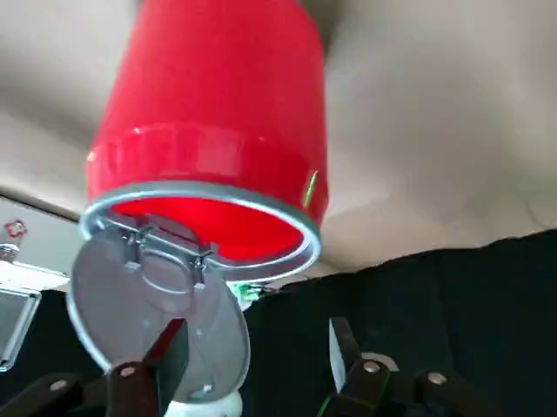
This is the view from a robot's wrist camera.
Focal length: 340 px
> The lid near (142, 274): how far in front of the fingers, along the direction the hand points, in inches? Format: JSON
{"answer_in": 2.6}
> Please report the left/right offset of the lid near (142, 274) from the gripper. [inches] Format: JSON Use signs: + is right.
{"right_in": -3.2}
> Please tell me how far I should go up or down in the gripper frame to center on the lid near (142, 274). [inches] Format: JSON Count up as positive.
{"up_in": 0.2}
